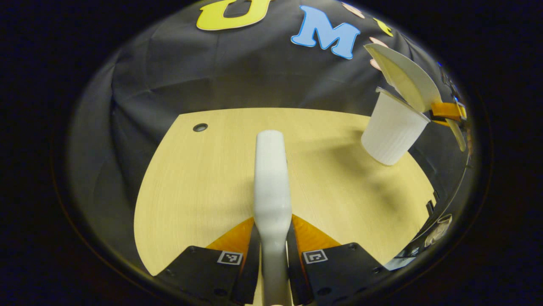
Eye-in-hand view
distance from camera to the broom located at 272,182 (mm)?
About 127 mm.
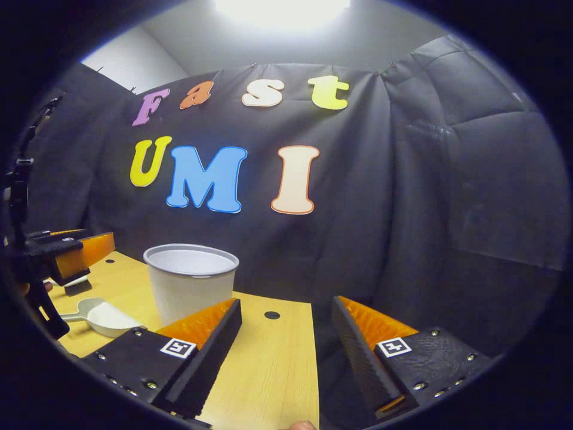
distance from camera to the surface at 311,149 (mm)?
About 745 mm.
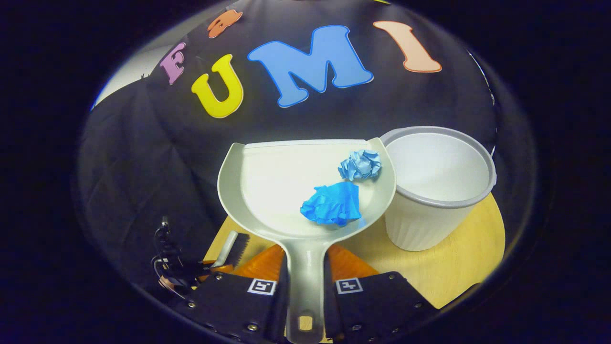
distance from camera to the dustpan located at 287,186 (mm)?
About 175 mm.
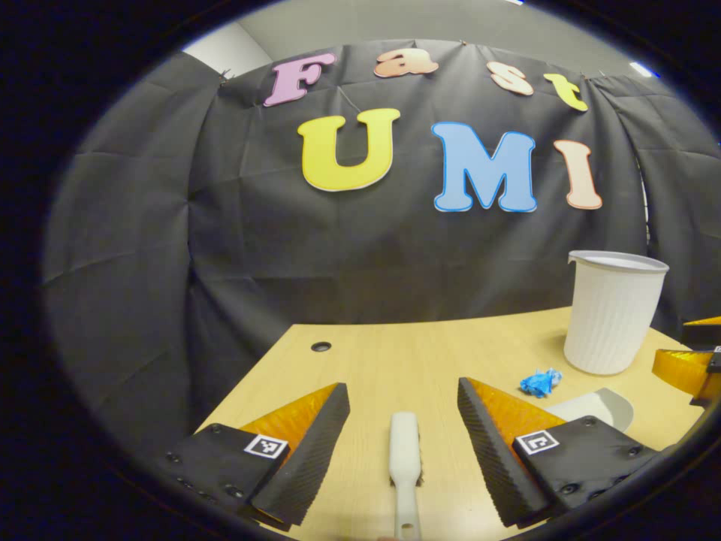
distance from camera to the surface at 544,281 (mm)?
About 685 mm.
